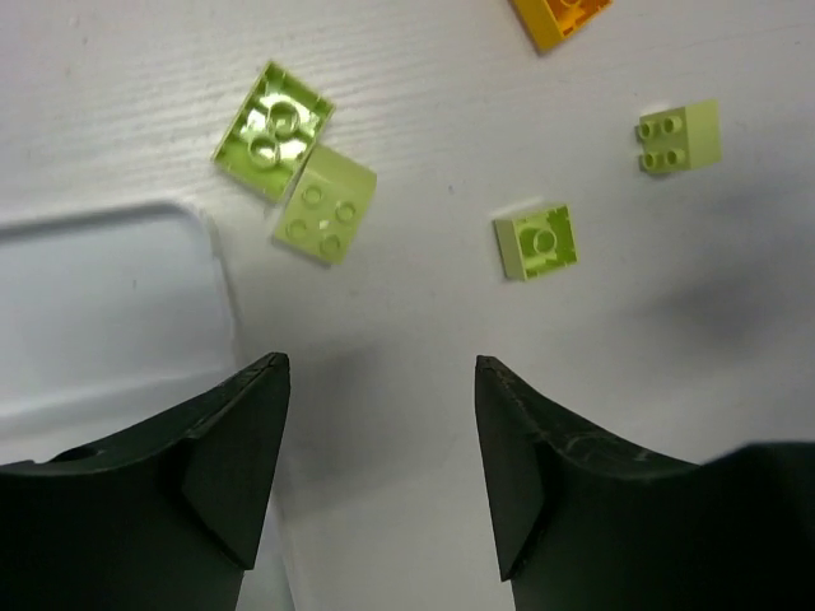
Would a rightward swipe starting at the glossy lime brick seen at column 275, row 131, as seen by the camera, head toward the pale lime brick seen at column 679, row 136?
yes
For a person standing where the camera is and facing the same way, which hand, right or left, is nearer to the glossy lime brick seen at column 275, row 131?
left
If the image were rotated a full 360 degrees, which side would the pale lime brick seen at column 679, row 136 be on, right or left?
right
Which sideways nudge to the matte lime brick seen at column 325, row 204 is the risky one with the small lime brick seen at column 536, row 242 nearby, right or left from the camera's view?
right
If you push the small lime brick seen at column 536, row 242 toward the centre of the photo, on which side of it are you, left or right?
right
